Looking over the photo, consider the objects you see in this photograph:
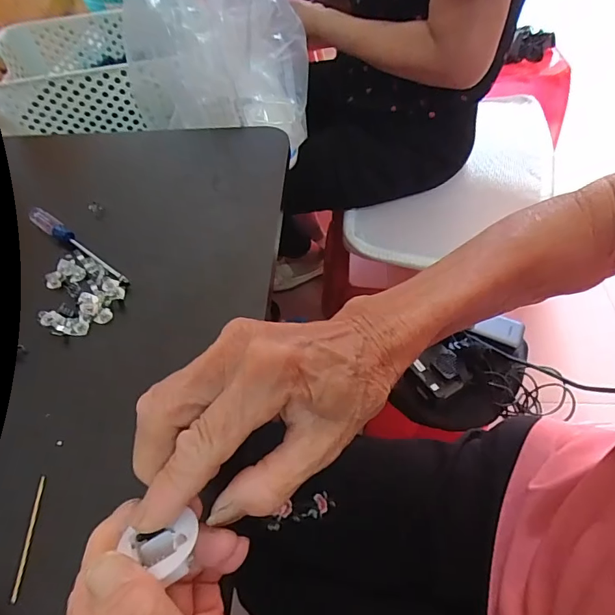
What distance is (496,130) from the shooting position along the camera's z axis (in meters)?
1.061

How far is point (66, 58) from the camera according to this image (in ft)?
2.367

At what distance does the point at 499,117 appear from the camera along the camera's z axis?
1049 mm

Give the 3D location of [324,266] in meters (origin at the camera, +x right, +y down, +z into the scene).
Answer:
(0.052, -0.125, 1.310)

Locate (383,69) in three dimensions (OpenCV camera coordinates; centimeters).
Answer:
(12.0, -37.5, 68.0)

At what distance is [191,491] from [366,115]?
2.525 ft

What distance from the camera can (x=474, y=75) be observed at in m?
0.638

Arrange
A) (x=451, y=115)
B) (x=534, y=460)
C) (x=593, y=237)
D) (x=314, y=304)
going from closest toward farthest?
(x=593, y=237), (x=534, y=460), (x=451, y=115), (x=314, y=304)

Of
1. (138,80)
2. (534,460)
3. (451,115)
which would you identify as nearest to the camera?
(534,460)

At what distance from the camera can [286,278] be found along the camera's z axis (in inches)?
51.29

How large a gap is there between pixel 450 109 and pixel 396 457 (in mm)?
595

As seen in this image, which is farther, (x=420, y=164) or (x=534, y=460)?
(x=420, y=164)

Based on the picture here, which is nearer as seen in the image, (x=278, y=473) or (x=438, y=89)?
(x=278, y=473)

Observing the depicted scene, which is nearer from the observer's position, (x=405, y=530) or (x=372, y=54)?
(x=405, y=530)

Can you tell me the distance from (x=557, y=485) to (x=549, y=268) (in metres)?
0.159

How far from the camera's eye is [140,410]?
17.8cm

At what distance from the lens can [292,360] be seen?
7.02 inches

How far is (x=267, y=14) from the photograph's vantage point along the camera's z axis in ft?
1.703

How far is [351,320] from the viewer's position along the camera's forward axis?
22.6 centimetres

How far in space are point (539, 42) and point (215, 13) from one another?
102.3 centimetres

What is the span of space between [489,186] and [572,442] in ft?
1.996

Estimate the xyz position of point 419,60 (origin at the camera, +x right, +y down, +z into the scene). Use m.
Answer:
(0.164, -0.361, 0.631)

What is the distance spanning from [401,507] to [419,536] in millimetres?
26
